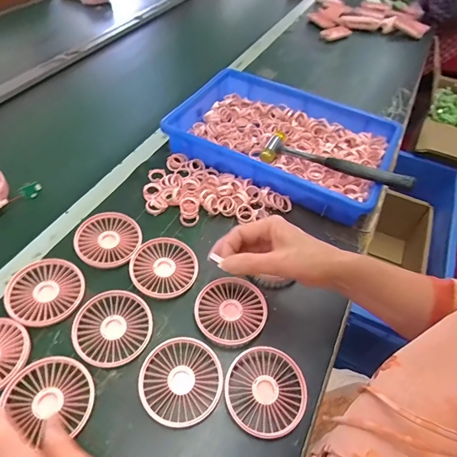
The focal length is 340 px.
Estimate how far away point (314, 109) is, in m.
0.588
